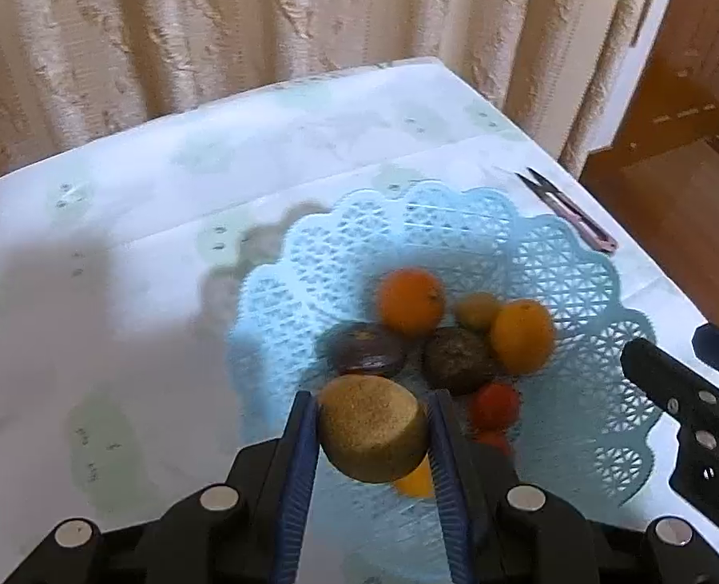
Operator: For my depth test, please say which of the point at (93,106) and the point at (641,72) is the farther object.
Robot: the point at (641,72)
Operator: Tell me the distance between the point at (122,260) and the point at (375,57). Use mm.
Robot: about 595 millimetres
Operator: What's the camera depth reading for the point at (122,260) in mm?
Robot: about 306 millimetres
Operator: How far from the camera would you say the point at (616,406) is in mm?
Robot: about 226 millimetres
